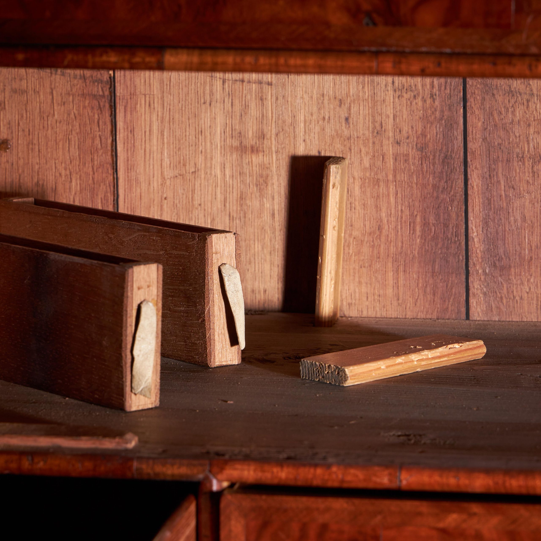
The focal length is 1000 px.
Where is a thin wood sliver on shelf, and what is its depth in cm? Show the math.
Pixel: (391, 358)
Edges: (302, 372), (483, 346)
Size in the image = sqrt((483 - 302)**2 + (372 - 346)**2) = 183 px
Physical size ~ 8.0 cm
Depth = focal length * physical size / size in the image = 1000 * 8.0 / 183 = 43.7 cm
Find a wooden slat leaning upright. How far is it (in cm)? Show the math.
Pixel: (331, 242)
Edges: (325, 326), (336, 157)
Size in the image = sqrt((336 - 325)**2 + (326 - 157)**2) = 169 px
Physical size ~ 8.6 cm
Depth = focal length * physical size / size in the image = 1000 * 8.6 / 169 = 50.9 cm
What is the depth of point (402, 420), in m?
0.379
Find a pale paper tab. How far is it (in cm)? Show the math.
Pixel: (144, 350)
Edges: (141, 393), (148, 301)
Size in the image = sqrt((148 - 141)**2 + (393 - 301)**2) = 92 px
Physical size ~ 3.6 cm
Depth = focal length * physical size / size in the image = 1000 * 3.6 / 92 = 39.1 cm
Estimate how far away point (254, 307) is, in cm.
54.5
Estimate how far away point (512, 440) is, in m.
0.363
